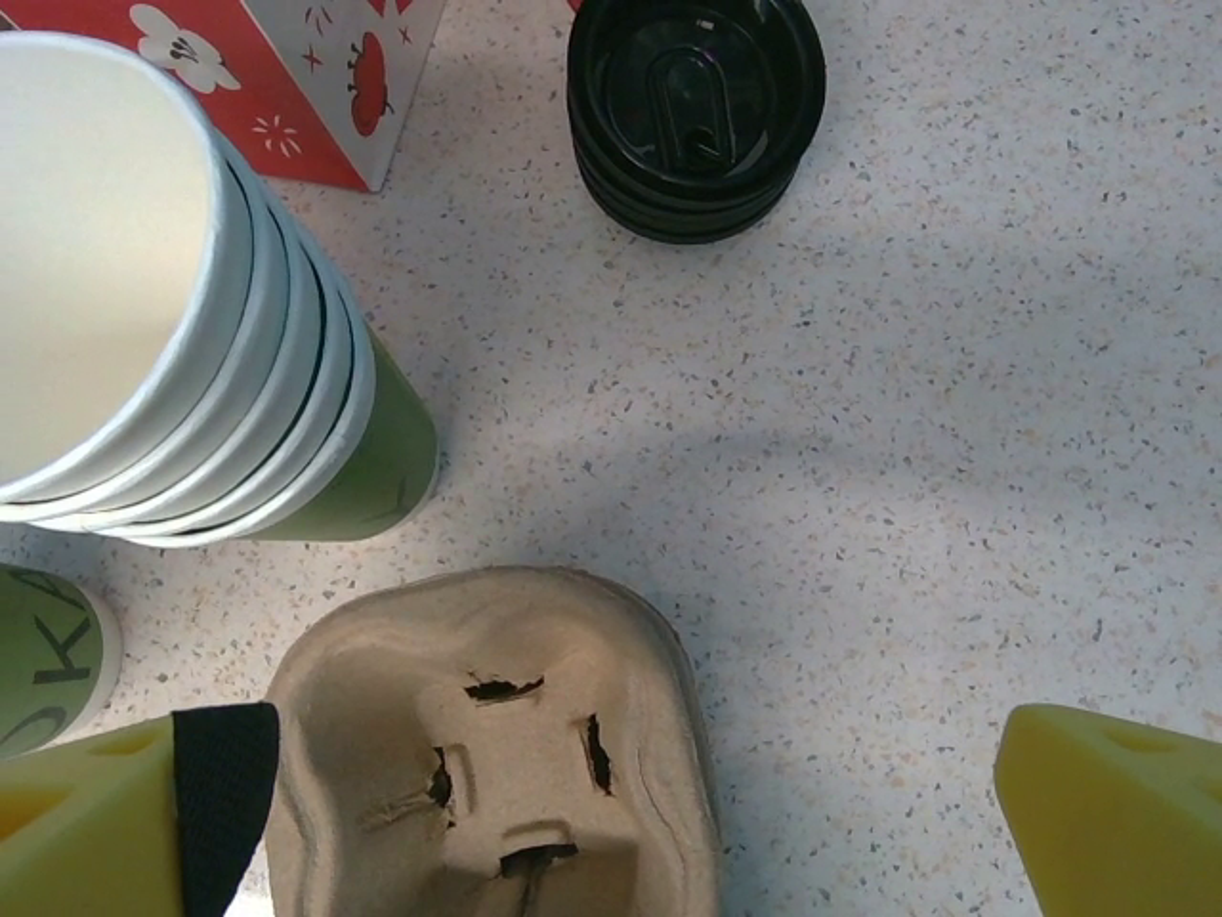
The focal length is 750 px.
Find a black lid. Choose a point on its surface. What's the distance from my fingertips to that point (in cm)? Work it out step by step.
Where the fingertips would meet: pixel (624, 744), depth ≈ 9.3 cm
Black lid: pixel (694, 96), depth ≈ 26.2 cm
Ahead = object depth − fingertip depth = 26.2 − 9.3 = 16.9 cm
Right of the fingertips ≈ 2.7 cm
Down from the fingertips ≈ -16.5 cm
Total distance = √(ahead² + right² + down²) = √(16.9² + 2.7² + (-16.5)²) = 23.8 cm
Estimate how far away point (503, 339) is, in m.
0.30
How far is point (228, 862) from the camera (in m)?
0.09
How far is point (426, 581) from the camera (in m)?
0.18
